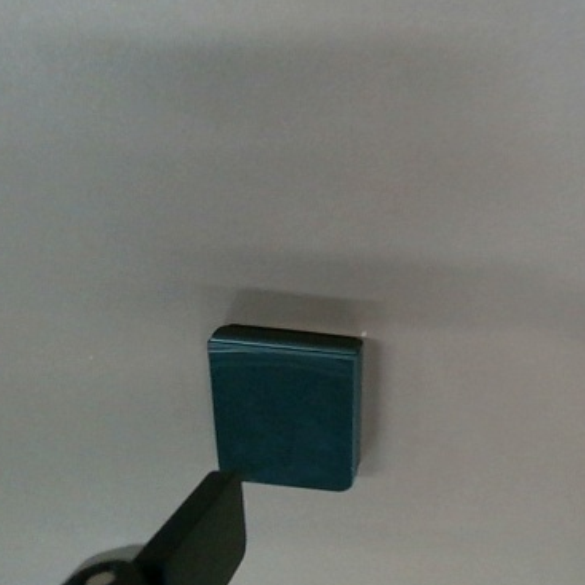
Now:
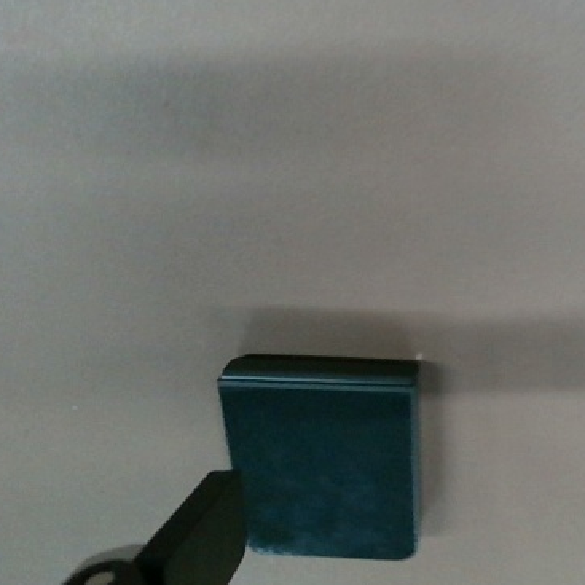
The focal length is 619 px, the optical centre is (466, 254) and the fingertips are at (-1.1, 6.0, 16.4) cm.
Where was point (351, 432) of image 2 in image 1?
[308, 388]
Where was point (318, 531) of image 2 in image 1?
[276, 464]
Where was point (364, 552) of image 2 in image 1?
[311, 482]
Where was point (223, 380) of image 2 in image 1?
[213, 341]
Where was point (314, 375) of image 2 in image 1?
[283, 342]
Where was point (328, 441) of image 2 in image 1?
[290, 393]
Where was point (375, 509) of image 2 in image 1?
[322, 449]
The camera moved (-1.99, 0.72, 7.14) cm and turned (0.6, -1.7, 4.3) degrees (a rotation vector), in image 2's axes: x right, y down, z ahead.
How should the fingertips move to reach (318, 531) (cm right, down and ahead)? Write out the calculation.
Match in image 1: (276, 464)
Lens distortion: small
Without the rotation = (276, 464) rotated by (-0.6, 1.7, -4.3) degrees = (312, 482)
Parallax in y = 482 − 531 = -49 px
Pixels from centre = 482 − 254 = 228 px
Depth = (focal length × move down − pixels from centre × move ahead) ÷ parallax = (619 × 0.72 − 228 × 7.14) ÷ (-49) = (445.68 − 1627.92) ÷ (-49) = -1182.24 ÷ (-49) = 24.1 cm
Right of the camera = (x − centre x) × depth ÷ focal length = (318 − 466) × 24.1 ÷ 619 = -5.8 cm
Down from the camera = (y − centre y) × depth ÷ focal length = (531 − 254) × 24.1 ÷ 619 = 10.8 cm
From the fingertips = (right, down, depth) − fingertips = (-5.8, 10.8, 24.1) − (-1.1, 6.0, 16.4) = (-4.7, 4.8, 7.7) cm
Would closing now pinch that exact spot? no
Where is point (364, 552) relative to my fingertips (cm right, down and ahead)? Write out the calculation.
Match in image 1: (311, 482)
Lens distortion: small
Without the rotation = (311, 482) rotated by (-0.6, 1.7, -4.3) degrees = (347, 498)
Parallax in y = 498 − 552 = -54 px
Pixels from centre = 498 − 254 = 244 px
Depth = (focal length × move down − pixels from centre × move ahead) ÷ parallax = (619 × 0.72 − 244 × 7.14) ÷ (-54) = (445.68 − 1742.16) ÷ (-54) = -1296.48 ÷ (-54) = 24.0 cm
Right of the camera = (x − centre x) × depth ÷ focal length = (364 − 466) × 24.0 ÷ 619 = -4.0 cm
Down from the camera = (y − centre y) × depth ÷ focal length = (552 − 254) × 24.0 ÷ 619 = 11.6 cm
From the fingertips = (right, down, depth) − fingertips = (-4.0, 11.6, 24.0) − (-1.1, 6.0, 16.4) = (-2.9, 5.6, 7.6) cm
Would closing now pinch that exact spot? no
